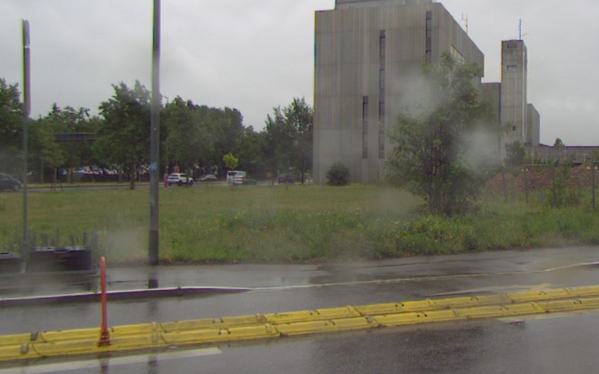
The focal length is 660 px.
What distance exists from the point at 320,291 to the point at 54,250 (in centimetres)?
482

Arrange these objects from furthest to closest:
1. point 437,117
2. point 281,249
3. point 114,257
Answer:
point 437,117 > point 281,249 > point 114,257

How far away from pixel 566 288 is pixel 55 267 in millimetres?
7186

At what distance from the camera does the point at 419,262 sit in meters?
12.7

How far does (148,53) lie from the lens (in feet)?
35.9

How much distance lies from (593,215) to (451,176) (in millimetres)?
4388

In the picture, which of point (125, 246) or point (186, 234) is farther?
point (186, 234)

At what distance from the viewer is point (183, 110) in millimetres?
75874

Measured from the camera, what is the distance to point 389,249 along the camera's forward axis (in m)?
12.5

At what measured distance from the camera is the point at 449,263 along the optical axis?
13.2m

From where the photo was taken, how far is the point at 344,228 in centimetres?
1411

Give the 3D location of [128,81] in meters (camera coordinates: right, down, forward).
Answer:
(-16.63, -10.05, 68.40)

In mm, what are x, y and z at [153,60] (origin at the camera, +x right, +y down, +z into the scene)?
(-2309, -1961, 11018)

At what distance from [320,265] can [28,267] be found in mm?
4738

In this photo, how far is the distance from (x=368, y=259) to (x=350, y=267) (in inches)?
14.4

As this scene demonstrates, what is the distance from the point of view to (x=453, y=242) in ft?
42.3

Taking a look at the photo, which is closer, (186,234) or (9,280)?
(9,280)

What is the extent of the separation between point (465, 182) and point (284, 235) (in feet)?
29.4

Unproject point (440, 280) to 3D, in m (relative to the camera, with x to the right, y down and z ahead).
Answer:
(2.91, 1.86, 13.30)

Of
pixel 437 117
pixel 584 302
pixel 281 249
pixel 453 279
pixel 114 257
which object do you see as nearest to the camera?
pixel 584 302

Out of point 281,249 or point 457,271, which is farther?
point 457,271

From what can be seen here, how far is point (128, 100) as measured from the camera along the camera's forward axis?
6935 cm

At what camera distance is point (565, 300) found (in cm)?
735
